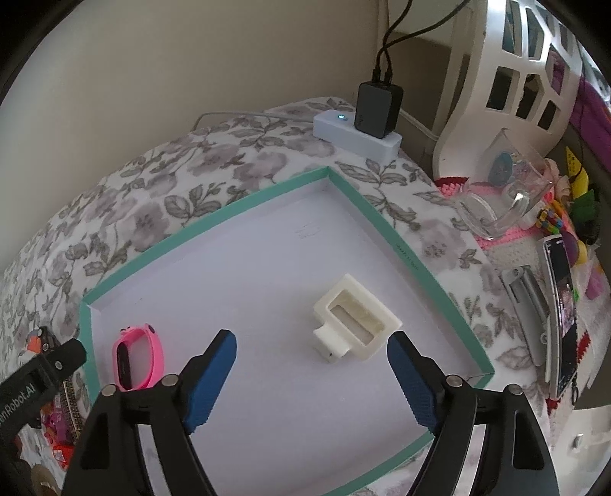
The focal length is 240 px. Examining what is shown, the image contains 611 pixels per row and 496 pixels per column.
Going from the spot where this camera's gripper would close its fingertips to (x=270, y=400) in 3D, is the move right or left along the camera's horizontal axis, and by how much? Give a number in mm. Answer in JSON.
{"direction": "left", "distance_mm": 28}

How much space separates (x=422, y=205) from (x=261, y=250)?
17.5 centimetres

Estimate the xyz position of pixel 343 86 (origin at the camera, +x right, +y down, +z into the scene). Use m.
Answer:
(0.070, -0.380, 0.377)

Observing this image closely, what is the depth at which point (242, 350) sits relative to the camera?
0.162 m

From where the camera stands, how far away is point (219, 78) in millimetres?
291

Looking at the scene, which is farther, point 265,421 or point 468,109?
point 468,109

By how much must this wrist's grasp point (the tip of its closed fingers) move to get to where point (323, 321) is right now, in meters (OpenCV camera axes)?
(0.008, -0.003, 0.018)

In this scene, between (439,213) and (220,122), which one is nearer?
(439,213)

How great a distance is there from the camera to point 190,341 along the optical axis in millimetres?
165

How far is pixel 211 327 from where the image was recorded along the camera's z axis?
17.0 centimetres

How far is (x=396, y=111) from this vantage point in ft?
0.713

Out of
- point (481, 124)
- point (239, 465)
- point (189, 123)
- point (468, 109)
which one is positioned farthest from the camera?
point (189, 123)

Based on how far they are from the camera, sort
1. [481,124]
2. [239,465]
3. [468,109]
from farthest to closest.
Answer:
[481,124], [468,109], [239,465]

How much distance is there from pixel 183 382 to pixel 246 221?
0.168m

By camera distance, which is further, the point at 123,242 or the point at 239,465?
the point at 123,242

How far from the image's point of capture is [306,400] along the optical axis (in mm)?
144

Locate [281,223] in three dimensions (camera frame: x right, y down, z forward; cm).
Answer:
(-2.6, -4.3, 21.4)

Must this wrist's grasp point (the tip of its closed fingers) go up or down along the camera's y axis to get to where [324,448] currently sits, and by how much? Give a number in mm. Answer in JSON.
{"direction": "down", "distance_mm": 87}

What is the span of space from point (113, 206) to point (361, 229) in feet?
1.146

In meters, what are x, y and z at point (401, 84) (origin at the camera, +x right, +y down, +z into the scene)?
(0.173, -0.350, 0.317)

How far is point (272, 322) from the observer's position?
17.2 centimetres

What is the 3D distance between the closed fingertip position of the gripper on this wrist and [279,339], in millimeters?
46

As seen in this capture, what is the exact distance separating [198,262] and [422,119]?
0.392 m

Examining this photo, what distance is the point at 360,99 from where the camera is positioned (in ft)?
0.688

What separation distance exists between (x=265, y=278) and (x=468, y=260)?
19.4 centimetres

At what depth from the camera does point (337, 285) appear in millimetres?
153

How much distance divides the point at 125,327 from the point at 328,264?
0.665ft
